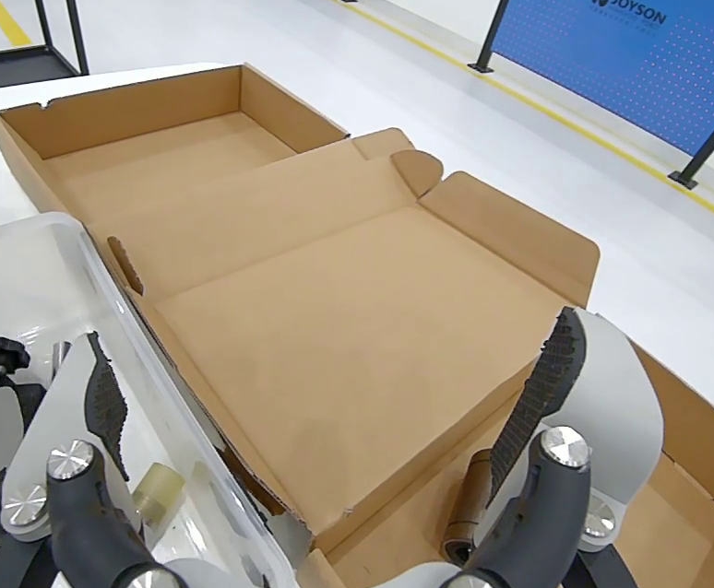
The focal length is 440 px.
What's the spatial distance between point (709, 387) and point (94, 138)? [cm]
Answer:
182.9 centimeters
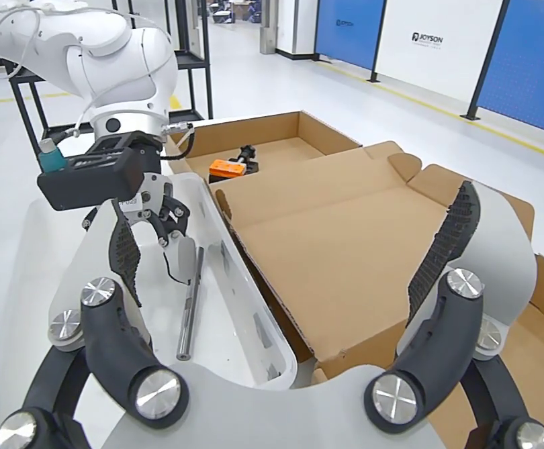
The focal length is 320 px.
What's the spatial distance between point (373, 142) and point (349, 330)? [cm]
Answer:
239.3 centimeters
